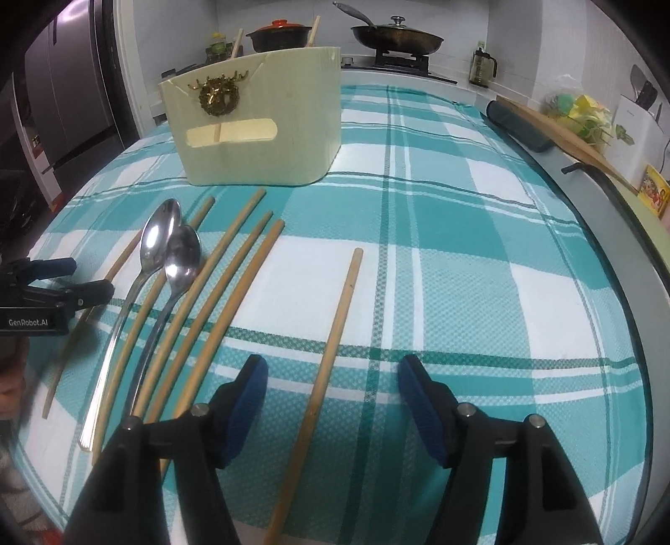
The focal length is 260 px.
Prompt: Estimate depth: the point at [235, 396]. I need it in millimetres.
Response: It's about 82 mm away.

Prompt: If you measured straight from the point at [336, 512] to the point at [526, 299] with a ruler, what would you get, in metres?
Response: The distance is about 0.167 m.

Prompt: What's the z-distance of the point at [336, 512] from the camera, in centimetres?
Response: Its depth is about 7.8 cm.

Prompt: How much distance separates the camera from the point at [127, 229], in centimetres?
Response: That's 19.6 cm.

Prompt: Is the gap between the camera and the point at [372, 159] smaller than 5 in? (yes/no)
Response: No.

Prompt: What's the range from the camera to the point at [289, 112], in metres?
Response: I'd estimate 0.158 m.

